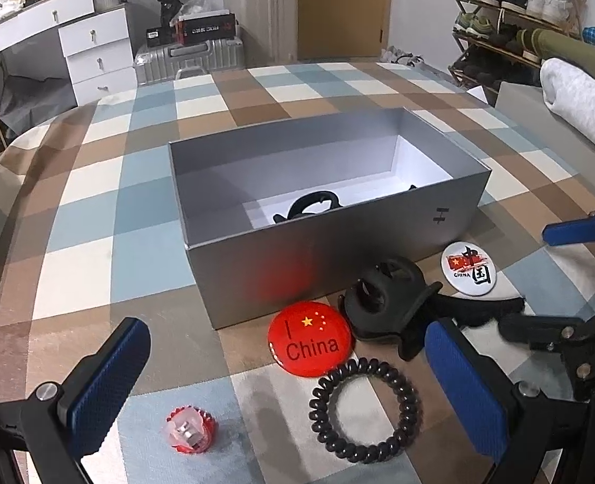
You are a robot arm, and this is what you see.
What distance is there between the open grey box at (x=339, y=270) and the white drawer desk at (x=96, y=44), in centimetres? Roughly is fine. roughly 160 centimetres
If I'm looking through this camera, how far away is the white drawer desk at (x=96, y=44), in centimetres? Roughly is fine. Maybe 108 centimetres.
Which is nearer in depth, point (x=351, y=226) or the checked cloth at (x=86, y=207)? Should be point (x=351, y=226).
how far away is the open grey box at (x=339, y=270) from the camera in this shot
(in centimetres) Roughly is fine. The camera is 17 centimetres from the open grey box at (x=339, y=270).
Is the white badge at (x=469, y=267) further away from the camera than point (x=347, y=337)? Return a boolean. True
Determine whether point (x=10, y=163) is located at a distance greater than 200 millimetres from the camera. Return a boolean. True
